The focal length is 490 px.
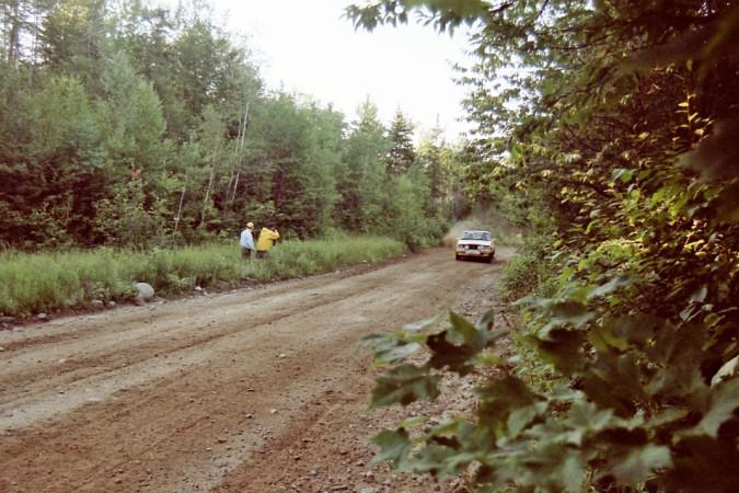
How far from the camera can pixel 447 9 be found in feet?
2.83

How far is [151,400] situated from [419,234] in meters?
32.8

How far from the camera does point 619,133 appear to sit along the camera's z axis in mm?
6387

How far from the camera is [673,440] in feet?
3.26

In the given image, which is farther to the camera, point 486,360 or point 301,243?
point 301,243

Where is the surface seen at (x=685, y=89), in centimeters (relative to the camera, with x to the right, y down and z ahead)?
(214, -106, 357)

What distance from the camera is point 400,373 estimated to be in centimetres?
117

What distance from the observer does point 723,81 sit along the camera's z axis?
10.7 ft

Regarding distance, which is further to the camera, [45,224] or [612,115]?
[45,224]

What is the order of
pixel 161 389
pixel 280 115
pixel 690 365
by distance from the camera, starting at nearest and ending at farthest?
pixel 690 365
pixel 161 389
pixel 280 115

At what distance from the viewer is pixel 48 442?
373cm

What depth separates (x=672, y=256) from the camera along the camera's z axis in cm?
312

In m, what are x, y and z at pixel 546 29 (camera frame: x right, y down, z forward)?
(0.96, -1.18, 2.82)

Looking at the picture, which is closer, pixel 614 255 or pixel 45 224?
pixel 614 255

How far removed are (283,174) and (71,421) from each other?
83.4 ft

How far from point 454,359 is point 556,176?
7817 mm

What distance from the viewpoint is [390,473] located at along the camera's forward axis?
382cm

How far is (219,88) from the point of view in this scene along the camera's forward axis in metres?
36.1

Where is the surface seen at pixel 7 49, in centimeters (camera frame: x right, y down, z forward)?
(-2283, -1236, 2988)

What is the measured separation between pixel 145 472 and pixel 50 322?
221 inches

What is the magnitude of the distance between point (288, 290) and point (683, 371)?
39.8 ft

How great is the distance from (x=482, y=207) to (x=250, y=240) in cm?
4606

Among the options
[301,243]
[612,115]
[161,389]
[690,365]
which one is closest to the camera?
[690,365]
